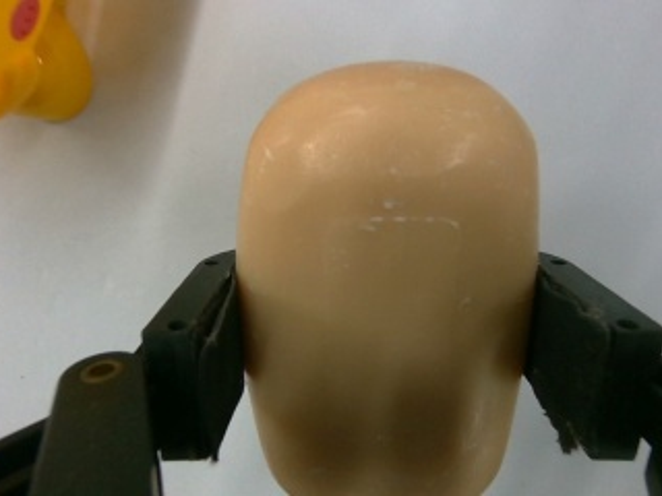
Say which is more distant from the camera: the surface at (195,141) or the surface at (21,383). surface at (21,383)
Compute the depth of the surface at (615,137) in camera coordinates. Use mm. 131
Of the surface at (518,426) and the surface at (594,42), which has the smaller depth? surface at (594,42)
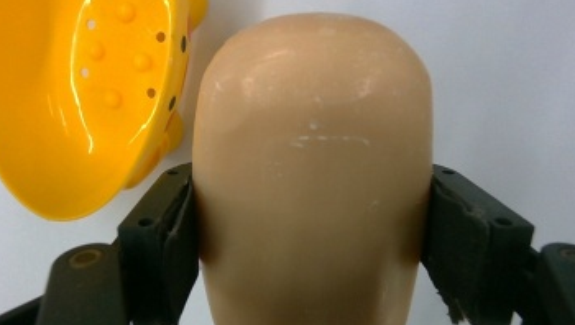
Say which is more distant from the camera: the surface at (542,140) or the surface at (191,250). surface at (542,140)
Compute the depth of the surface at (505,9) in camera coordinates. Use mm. 158
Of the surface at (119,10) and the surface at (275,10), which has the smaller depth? surface at (119,10)
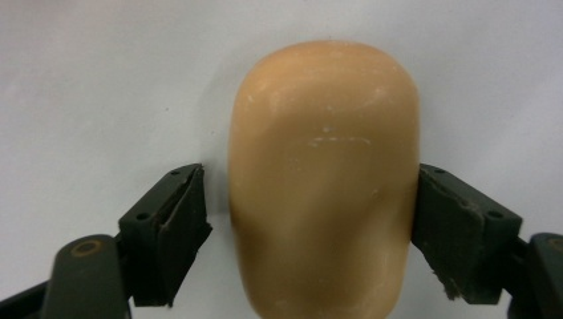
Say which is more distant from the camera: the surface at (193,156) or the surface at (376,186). surface at (193,156)
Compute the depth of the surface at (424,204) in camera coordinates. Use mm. 83
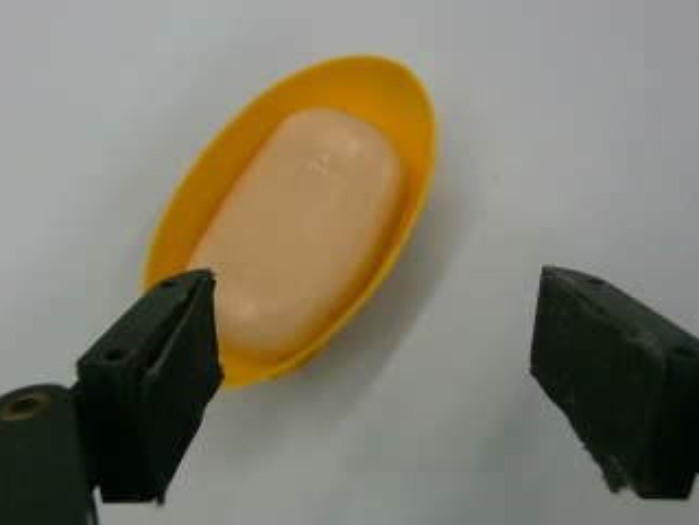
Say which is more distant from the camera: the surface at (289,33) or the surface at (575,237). surface at (289,33)
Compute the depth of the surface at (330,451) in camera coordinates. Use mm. 190
